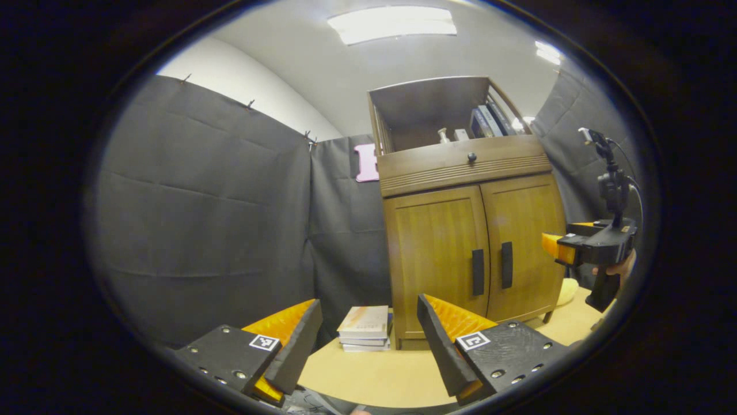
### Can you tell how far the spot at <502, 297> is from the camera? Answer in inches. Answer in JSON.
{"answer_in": 12.7}

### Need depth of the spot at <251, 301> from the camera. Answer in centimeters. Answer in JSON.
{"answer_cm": 72.8}

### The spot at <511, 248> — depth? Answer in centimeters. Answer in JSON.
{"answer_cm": 33.3}

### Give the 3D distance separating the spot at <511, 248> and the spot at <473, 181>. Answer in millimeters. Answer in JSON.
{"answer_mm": 215}

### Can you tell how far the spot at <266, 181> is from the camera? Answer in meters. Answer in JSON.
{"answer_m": 1.079}

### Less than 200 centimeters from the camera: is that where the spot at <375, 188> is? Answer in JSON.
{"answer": true}

